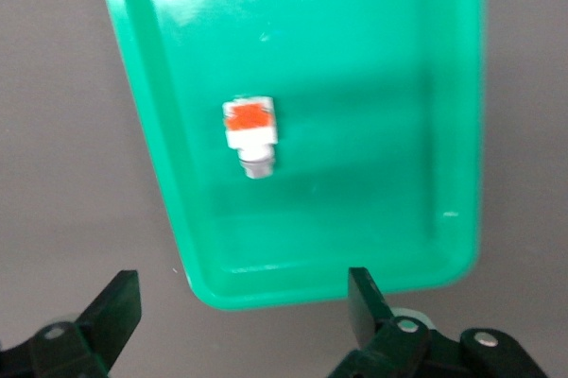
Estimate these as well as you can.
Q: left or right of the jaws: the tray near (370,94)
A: right
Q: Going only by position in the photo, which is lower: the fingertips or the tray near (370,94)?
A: the fingertips
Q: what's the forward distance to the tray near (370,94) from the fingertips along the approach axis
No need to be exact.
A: about 0.15 m
